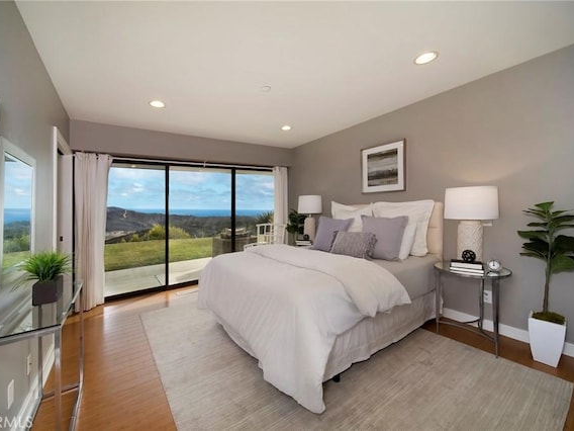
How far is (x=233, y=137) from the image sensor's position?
4133mm

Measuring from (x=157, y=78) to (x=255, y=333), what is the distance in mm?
2373

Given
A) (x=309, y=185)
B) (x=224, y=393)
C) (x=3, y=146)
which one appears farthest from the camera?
(x=309, y=185)

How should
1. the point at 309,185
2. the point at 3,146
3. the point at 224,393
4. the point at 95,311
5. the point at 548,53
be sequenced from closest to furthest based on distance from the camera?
1. the point at 3,146
2. the point at 224,393
3. the point at 548,53
4. the point at 95,311
5. the point at 309,185

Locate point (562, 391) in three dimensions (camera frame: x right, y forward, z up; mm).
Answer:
(1850, 1753, -1180)

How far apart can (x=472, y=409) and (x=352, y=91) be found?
278 centimetres

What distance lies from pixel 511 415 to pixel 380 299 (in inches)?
37.3

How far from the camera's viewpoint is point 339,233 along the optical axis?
2981mm

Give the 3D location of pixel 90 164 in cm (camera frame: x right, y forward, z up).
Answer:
(-260, 320, 68)

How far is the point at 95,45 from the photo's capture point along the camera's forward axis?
1.77 m

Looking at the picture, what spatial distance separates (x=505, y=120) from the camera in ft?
7.90

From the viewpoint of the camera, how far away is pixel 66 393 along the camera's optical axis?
5.62 feet

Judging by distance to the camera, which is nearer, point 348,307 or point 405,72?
point 348,307

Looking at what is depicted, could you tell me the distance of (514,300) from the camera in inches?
94.9

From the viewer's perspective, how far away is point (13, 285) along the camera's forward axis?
136 centimetres

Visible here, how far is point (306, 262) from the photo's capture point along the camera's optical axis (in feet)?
7.23

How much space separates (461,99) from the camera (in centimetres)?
267

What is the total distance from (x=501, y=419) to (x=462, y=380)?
0.32m

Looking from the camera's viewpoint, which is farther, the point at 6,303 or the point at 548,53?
the point at 548,53

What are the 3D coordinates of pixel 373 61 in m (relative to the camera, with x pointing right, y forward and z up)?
(0.72, 2.12, 1.30)

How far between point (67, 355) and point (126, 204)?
2095mm

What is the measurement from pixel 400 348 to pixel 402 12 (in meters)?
2.57
